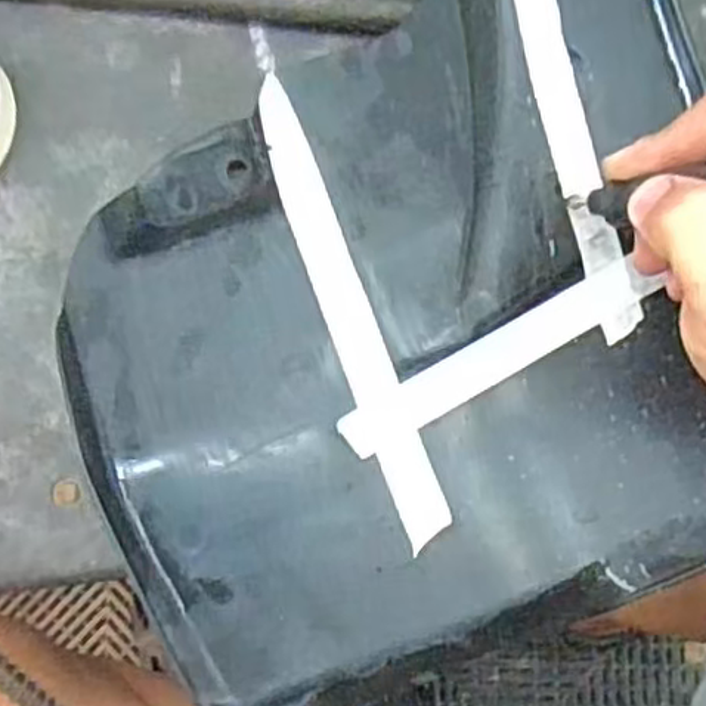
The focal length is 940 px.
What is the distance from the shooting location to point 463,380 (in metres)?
0.382

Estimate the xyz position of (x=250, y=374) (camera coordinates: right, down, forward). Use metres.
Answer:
(-0.041, 0.009, 0.377)

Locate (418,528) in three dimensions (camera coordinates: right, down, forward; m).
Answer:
(0.026, 0.069, 0.366)

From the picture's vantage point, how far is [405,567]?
14.31 inches

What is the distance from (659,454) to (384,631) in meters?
0.132

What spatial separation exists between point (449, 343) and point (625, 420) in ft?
0.257

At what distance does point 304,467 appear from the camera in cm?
37.0

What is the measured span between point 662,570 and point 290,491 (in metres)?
0.149

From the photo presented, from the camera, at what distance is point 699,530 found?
1.208ft

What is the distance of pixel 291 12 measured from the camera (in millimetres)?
444

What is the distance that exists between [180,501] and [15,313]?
12.8 cm

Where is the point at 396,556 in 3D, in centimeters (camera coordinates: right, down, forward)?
(1.7, 8.0, 36.4)

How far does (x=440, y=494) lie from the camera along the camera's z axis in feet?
1.212

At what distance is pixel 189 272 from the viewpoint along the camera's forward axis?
1.271 feet

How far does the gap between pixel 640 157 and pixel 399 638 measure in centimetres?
20.1

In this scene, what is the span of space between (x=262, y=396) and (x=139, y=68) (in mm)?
179

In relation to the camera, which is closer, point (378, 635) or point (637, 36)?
point (378, 635)

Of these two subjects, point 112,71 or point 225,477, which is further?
point 112,71

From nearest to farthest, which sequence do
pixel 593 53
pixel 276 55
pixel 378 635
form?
pixel 378 635
pixel 593 53
pixel 276 55

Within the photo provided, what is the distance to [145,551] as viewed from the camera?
0.354 metres

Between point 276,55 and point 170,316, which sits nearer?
point 170,316

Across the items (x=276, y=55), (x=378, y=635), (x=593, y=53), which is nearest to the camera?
(x=378, y=635)

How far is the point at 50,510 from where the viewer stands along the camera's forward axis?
401 mm
